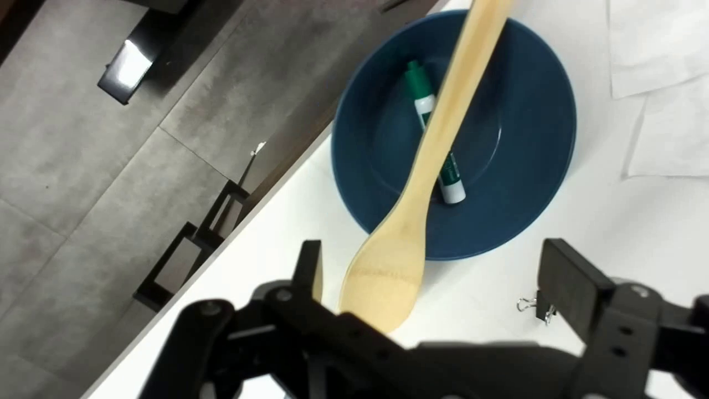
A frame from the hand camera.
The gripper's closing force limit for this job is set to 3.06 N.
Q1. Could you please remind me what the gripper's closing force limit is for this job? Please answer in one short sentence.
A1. The gripper's closing force limit is 3.06 N.

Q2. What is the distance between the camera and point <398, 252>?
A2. Roughly 11.6 inches

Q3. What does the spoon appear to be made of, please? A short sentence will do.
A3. The spoon appears to be made of wood.

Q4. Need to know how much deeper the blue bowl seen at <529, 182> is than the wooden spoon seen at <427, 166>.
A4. Roughly 2.1 inches

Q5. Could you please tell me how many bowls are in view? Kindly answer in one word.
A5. One

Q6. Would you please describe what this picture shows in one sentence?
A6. A black gripper is above a white table holding a dark blue bowl with a green and white marker in it, a wooden spoon lying across the bowl, a small binder clip and some white paper or cloth, with a grey tiled floor off to the side.

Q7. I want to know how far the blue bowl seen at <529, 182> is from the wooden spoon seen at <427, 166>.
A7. Roughly 4.3 inches

